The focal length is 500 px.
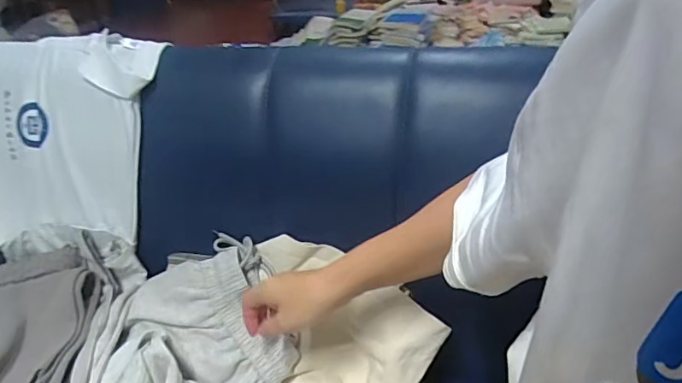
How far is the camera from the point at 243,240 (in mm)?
680

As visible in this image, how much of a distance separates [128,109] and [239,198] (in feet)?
0.630

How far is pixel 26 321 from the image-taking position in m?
0.660

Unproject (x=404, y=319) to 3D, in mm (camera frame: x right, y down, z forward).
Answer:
(73, 147, 588)

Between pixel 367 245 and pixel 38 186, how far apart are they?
22.13 inches

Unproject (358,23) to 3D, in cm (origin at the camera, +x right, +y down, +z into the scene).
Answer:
(9.7, -95.8, 282.7)

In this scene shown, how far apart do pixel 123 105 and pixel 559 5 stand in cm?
237.1

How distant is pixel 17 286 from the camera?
72.3 cm

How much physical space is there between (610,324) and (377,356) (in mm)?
398

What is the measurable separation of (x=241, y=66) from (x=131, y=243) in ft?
1.005

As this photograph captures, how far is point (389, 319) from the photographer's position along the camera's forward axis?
23.35 inches

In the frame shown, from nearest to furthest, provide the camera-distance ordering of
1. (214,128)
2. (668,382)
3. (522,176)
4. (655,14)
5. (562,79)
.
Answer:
(655,14), (668,382), (562,79), (522,176), (214,128)

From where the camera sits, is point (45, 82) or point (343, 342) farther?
point (45, 82)

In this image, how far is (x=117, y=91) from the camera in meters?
0.669

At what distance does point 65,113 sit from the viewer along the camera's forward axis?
2.309 ft

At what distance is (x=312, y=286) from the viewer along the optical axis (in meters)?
0.494

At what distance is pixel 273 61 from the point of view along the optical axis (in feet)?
2.141

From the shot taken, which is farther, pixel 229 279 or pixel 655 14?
pixel 229 279

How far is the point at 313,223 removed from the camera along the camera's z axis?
2.217 ft

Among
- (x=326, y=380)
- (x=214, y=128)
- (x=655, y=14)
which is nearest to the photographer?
(x=655, y=14)

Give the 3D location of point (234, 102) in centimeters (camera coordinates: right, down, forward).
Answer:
(-14.7, -12.3, 68.0)

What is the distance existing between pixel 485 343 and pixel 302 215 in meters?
0.311

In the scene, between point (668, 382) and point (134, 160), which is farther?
point (134, 160)
